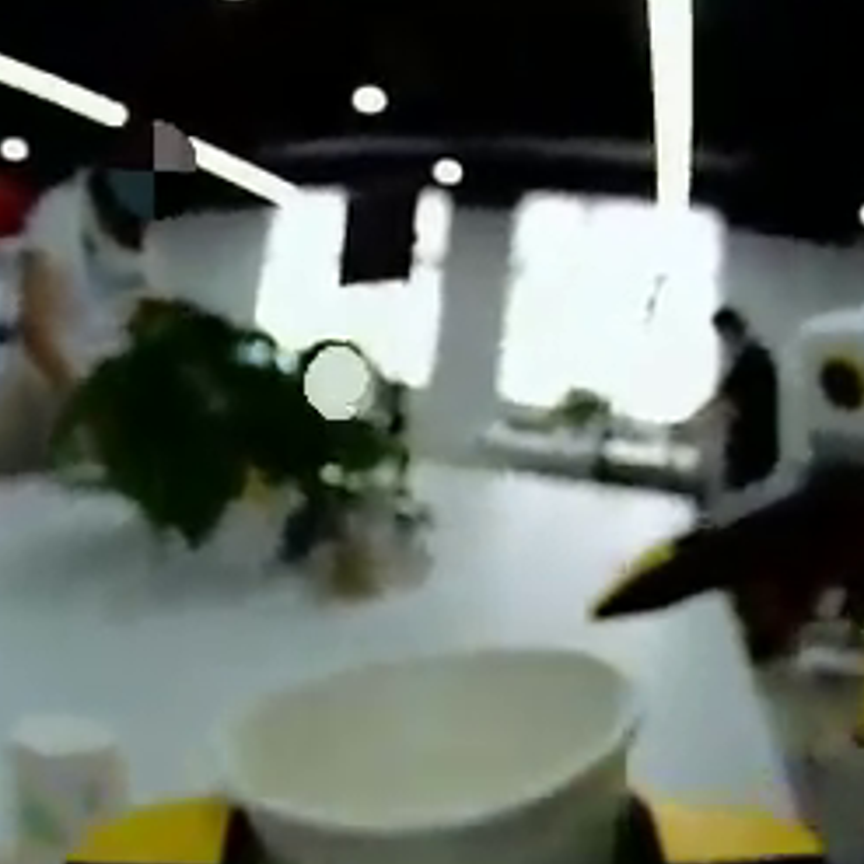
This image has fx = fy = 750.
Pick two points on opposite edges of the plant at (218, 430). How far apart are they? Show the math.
Real span ≈ 38.0 cm
Opposite edges: (74, 395), (404, 477)
Apparent span = sqrt((404 - 74)^2 + (477 - 395)^2) = 340 px
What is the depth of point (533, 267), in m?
5.310
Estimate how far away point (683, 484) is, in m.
3.345
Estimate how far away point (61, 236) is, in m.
1.371
